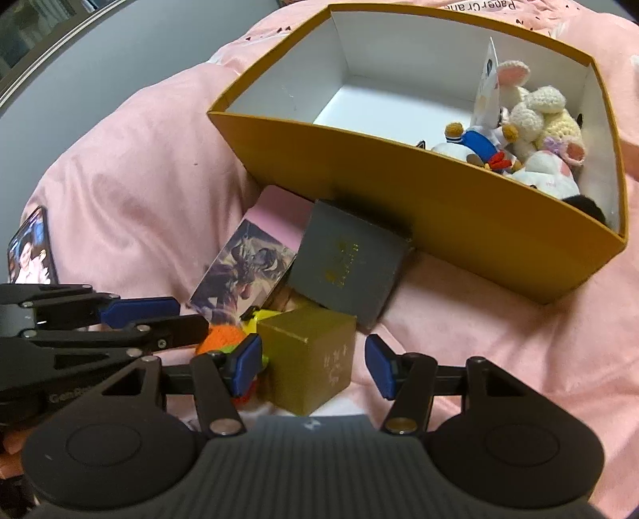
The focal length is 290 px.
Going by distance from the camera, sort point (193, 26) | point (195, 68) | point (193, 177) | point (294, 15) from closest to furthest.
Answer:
1. point (193, 177)
2. point (195, 68)
3. point (294, 15)
4. point (193, 26)

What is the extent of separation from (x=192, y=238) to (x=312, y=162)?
127 mm

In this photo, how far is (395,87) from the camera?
31.6cm

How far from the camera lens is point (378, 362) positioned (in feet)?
0.370

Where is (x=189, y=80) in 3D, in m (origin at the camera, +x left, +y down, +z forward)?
(0.140, -0.212, 0.268)

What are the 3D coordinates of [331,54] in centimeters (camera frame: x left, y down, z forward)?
(-2.1, -26.0, 29.6)

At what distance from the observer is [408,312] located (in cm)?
21.9

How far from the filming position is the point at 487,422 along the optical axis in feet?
0.169

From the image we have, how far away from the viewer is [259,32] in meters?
0.494

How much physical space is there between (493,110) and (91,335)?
31.2 cm

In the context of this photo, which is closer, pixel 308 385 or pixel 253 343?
pixel 253 343

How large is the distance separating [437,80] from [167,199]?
0.321 m

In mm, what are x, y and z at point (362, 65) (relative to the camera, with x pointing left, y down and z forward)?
(-62, -263, 319)

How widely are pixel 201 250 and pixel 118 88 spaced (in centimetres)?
120.7

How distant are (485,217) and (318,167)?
0.117 m

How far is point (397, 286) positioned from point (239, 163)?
0.187 metres

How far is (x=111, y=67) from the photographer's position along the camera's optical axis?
0.805m

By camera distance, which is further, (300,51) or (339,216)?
(300,51)

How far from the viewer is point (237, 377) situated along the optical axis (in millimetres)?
91

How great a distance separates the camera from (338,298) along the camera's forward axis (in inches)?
8.66

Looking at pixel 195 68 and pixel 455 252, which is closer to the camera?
pixel 455 252

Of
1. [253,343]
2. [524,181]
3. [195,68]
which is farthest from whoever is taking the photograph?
[195,68]

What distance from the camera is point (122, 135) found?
215 mm
